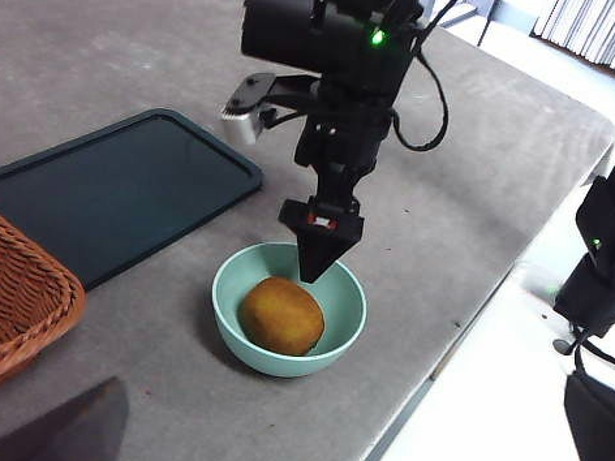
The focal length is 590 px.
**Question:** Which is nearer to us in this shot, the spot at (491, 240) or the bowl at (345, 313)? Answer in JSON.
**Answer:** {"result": "bowl at (345, 313)"}

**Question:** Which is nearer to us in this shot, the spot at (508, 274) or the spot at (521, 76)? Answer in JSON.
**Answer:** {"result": "spot at (508, 274)"}

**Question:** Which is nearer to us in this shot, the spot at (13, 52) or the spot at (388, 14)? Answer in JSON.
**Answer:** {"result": "spot at (388, 14)"}

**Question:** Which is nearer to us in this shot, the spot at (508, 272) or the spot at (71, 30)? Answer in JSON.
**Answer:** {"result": "spot at (508, 272)"}

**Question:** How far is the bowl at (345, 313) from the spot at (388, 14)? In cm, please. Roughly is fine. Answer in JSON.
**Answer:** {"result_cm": 23}

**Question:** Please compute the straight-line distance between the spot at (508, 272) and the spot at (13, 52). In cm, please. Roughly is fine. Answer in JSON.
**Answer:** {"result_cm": 62}

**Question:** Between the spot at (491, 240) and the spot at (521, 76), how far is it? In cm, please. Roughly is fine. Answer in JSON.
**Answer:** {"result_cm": 48}

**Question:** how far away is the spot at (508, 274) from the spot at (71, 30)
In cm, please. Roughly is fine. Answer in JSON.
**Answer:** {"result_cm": 63}

